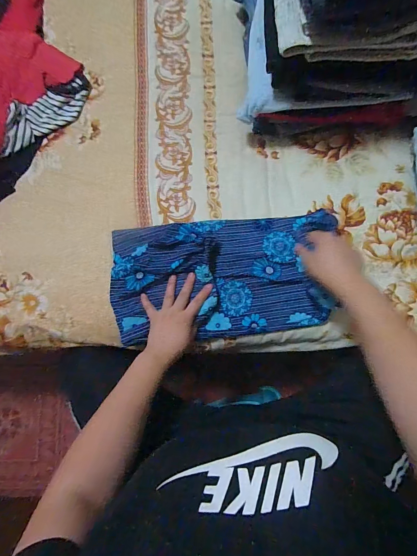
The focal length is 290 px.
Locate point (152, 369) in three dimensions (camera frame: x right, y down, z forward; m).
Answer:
(-0.088, 0.144, 0.451)

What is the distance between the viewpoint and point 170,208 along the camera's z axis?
559 millimetres

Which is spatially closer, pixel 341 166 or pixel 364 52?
pixel 364 52

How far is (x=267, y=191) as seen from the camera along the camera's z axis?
0.561 meters

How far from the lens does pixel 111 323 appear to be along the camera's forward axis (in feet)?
1.818

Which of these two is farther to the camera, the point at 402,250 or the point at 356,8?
the point at 402,250

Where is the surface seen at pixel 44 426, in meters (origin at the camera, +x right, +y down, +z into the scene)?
(-0.632, 0.573, 1.114)

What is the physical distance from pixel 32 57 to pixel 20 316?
56.0 centimetres

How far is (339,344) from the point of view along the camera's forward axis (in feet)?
1.705

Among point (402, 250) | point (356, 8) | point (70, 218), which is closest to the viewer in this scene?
point (356, 8)

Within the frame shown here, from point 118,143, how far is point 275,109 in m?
0.324

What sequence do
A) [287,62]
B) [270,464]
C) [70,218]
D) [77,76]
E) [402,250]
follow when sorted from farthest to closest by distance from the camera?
1. [77,76]
2. [70,218]
3. [402,250]
4. [287,62]
5. [270,464]

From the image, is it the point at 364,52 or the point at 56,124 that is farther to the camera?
the point at 56,124

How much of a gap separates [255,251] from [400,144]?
0.341 meters

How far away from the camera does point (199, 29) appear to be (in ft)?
2.018

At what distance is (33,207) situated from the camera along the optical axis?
598 mm

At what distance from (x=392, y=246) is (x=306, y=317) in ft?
0.669

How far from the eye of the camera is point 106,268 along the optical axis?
562mm

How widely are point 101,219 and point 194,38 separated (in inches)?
17.35

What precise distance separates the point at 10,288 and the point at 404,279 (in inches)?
29.19

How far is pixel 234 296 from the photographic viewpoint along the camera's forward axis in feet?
1.723

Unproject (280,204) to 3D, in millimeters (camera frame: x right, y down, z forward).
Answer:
(140, -143, 552)

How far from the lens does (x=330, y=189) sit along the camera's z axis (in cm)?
54.1
